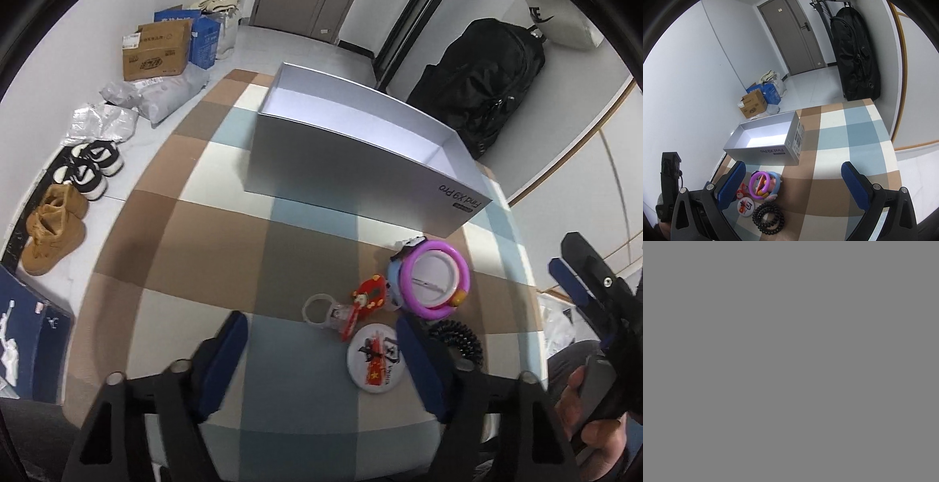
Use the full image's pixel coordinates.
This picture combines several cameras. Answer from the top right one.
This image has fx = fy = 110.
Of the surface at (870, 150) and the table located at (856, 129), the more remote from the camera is the table located at (856, 129).
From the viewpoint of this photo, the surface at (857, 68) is 13.0 in away.
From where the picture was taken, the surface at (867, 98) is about 15.1 in away.
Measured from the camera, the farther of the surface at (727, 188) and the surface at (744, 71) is the surface at (744, 71).
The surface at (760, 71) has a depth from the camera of 63.5 in.
